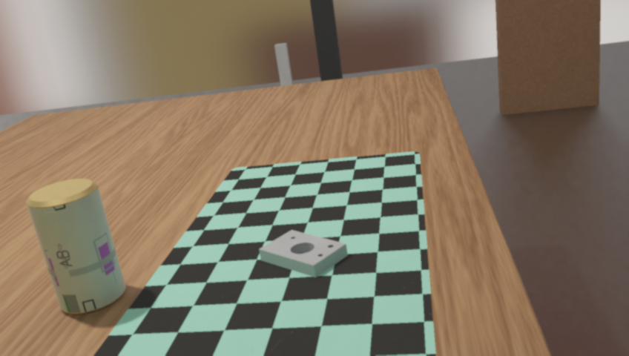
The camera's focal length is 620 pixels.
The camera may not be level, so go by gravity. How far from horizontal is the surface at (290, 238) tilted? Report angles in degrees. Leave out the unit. 2
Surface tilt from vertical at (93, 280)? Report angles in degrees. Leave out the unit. 0
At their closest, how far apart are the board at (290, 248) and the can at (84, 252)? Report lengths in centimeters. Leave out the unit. 14.2
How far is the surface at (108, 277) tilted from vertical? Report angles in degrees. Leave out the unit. 0
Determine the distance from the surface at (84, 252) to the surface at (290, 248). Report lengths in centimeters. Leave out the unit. 20.3
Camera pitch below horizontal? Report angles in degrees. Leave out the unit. 20
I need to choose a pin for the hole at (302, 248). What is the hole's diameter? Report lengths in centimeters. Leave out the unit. 2.6
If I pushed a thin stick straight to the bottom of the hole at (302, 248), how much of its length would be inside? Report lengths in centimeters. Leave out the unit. 1.1
